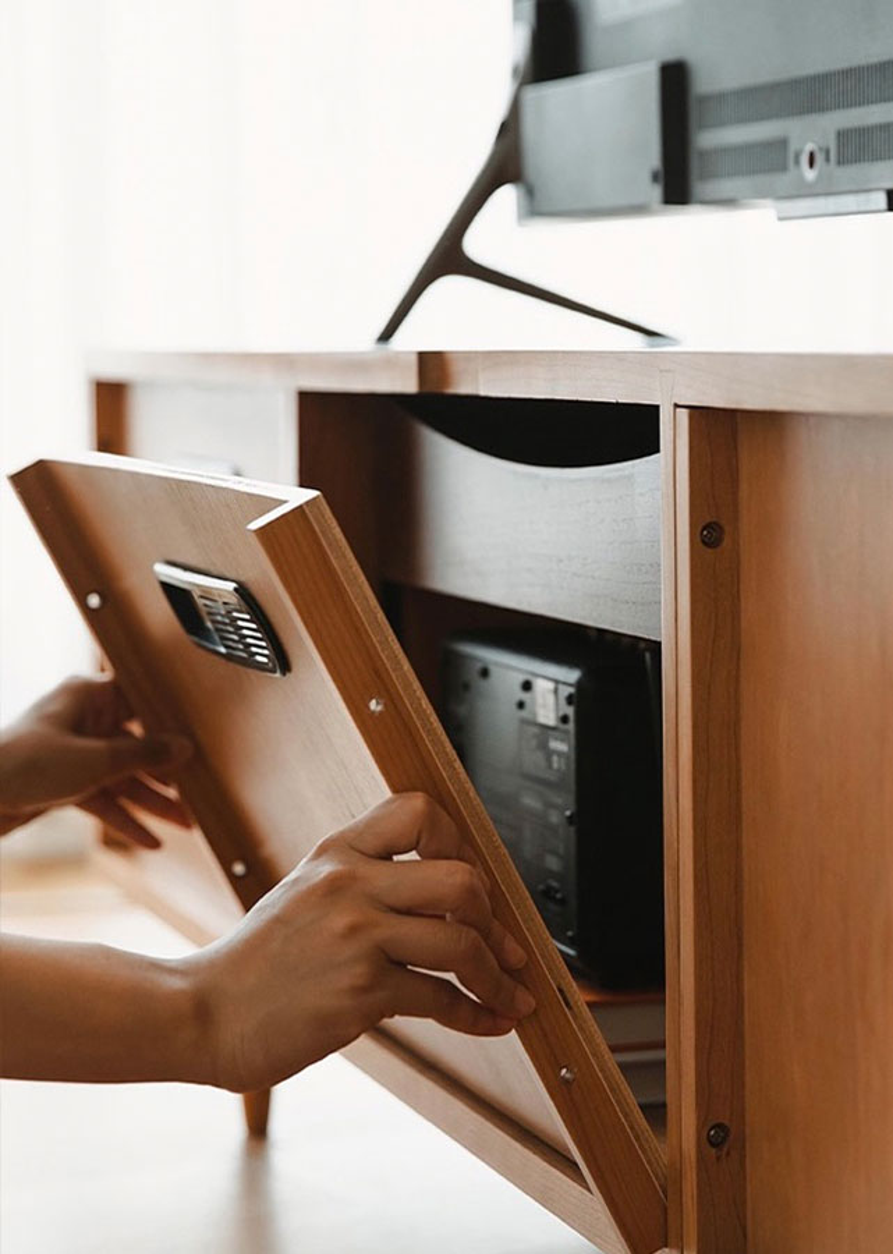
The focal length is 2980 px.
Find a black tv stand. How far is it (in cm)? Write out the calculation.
Pixel: (468, 268)
Opposite edges: (463, 198), (649, 346)
Apparent size = √((649 - 463)² + (346 - 198)²) = 238 px
Actual size ≈ 20.0 cm
Depth = focal length × actual size / apparent size = 2980 × 20.0 / 238 = 250.4 cm
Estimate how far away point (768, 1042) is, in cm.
191.4
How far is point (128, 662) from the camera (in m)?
2.441
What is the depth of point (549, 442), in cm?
251.3
